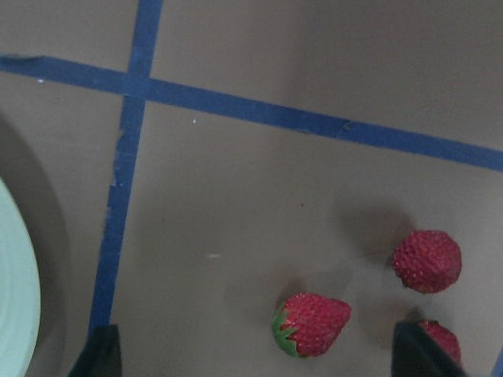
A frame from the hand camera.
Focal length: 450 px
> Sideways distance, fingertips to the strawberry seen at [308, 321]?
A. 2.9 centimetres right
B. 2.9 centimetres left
A
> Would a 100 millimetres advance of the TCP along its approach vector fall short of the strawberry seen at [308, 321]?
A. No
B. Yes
A
